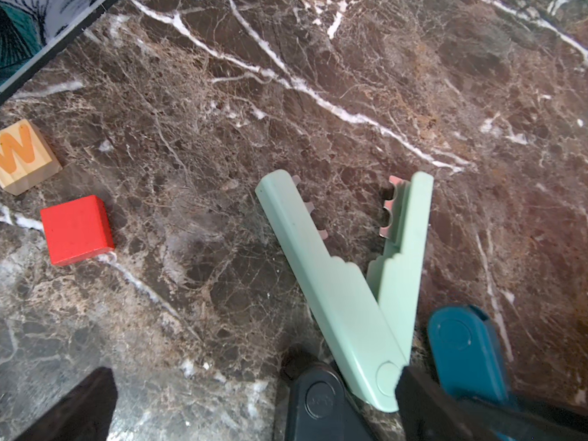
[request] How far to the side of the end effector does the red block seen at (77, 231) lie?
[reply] left: 98 mm
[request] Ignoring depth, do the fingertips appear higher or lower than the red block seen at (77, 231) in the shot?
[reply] lower
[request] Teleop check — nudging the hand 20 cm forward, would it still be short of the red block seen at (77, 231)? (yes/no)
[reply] no
